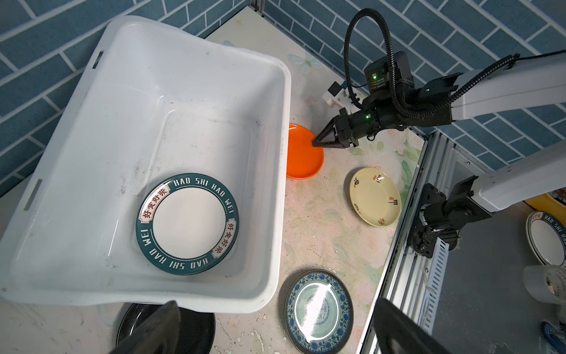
Which side of the image is free of the black plate at x=197, y=325, right or left?
Answer: Right.
If this image were projected onto a see-through screen, is the lettered plate at x=187, y=223 on the right or left for viewers behind the screen?
Answer: Right.
